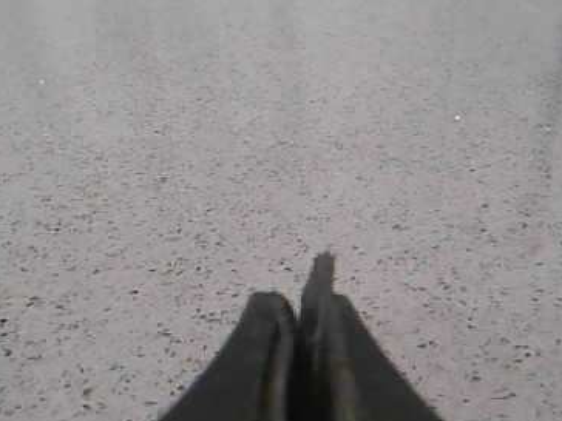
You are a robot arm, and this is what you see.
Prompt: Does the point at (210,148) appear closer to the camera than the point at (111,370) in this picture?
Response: no

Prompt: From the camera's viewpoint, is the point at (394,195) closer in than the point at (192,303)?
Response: no

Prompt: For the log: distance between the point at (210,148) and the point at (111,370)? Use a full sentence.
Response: The estimated distance from the point at (111,370) to the point at (210,148) is 16.3 cm.

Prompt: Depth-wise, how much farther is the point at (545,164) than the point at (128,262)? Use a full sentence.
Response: The distance from the camera to the point at (545,164) minus the distance to the point at (128,262) comes out to 5.7 cm.

